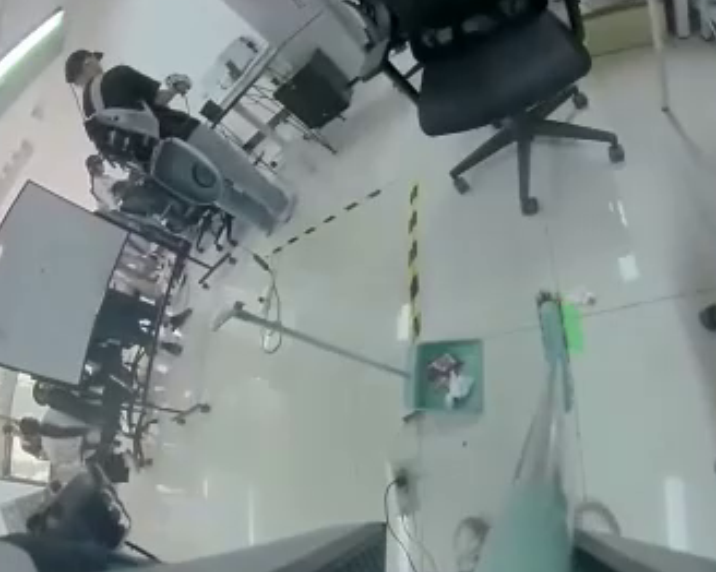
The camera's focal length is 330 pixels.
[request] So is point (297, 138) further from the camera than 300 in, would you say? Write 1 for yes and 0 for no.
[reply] 0
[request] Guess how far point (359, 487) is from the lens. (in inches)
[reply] 42.9
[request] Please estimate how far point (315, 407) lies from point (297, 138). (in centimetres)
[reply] 277.4
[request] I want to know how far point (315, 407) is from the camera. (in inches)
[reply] 57.0
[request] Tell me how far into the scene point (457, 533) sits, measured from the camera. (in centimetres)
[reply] 75.8
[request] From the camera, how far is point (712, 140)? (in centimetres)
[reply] 70.5
